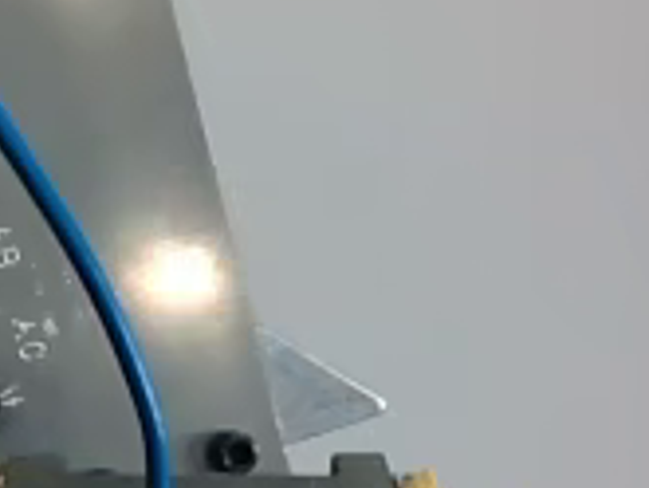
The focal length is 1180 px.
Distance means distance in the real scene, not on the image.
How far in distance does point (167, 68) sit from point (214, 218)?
0.109 feet

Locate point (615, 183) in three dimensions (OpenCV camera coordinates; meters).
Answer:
(0.079, -0.016, 0.341)

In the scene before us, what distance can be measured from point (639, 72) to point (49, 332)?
18.6cm

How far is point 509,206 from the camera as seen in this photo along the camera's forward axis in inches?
12.83

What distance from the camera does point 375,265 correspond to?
307 millimetres

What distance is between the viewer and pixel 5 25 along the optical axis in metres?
0.241

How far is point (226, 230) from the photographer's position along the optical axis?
0.260 m

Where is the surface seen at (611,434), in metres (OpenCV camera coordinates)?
(0.079, 0.054, 0.340)

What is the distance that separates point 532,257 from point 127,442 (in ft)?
0.432

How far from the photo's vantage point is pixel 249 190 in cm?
29.2

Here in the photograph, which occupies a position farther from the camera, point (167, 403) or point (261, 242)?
point (261, 242)

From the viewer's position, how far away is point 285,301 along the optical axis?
295 mm

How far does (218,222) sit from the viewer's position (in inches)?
10.19

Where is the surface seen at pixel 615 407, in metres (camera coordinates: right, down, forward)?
(0.080, 0.046, 0.340)

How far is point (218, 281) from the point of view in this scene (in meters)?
0.259

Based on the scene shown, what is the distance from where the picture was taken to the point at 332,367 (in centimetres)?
30.1

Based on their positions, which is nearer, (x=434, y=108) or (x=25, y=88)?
(x=25, y=88)

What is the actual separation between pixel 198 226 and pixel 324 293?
0.176 feet

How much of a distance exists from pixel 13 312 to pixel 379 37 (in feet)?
0.406

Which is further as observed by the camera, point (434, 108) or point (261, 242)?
point (434, 108)

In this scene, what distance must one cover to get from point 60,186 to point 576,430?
6.51 inches

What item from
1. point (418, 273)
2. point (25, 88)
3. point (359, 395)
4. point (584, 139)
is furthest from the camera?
point (584, 139)

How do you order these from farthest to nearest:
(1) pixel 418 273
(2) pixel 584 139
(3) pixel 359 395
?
(2) pixel 584 139, (1) pixel 418 273, (3) pixel 359 395
